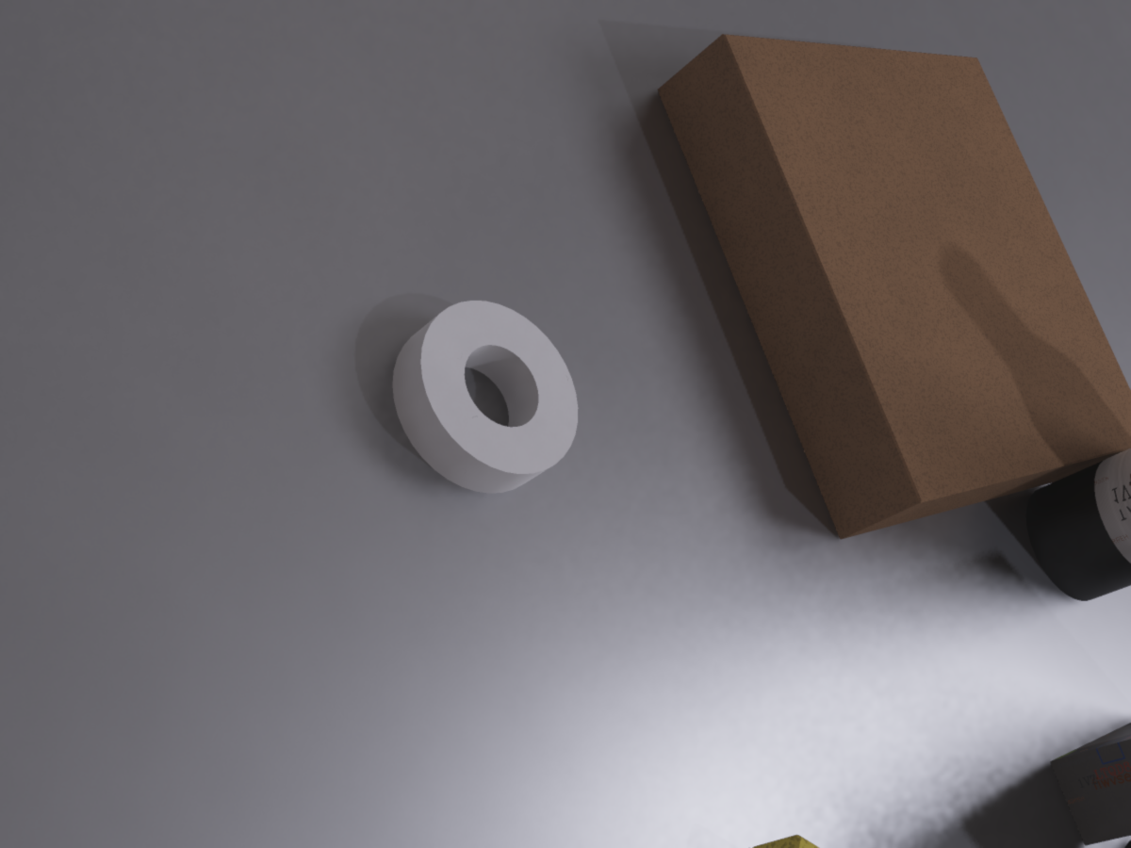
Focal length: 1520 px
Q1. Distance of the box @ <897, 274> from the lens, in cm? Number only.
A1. 67.2

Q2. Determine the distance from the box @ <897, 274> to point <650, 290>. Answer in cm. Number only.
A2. 11.7

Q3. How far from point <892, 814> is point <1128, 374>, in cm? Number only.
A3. 37.1

